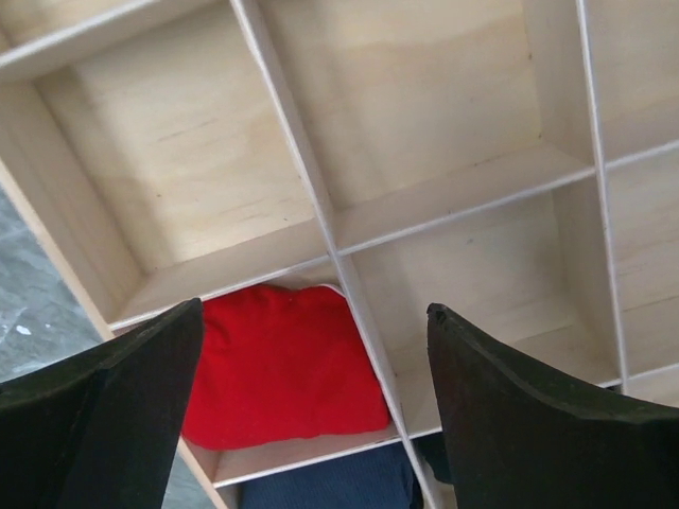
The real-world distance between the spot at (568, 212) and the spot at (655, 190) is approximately 56mm.
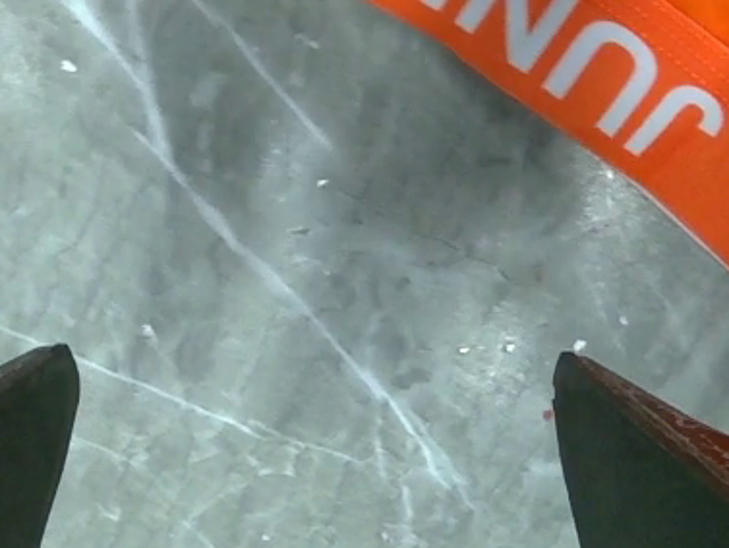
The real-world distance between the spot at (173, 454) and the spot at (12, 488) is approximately 89mm.
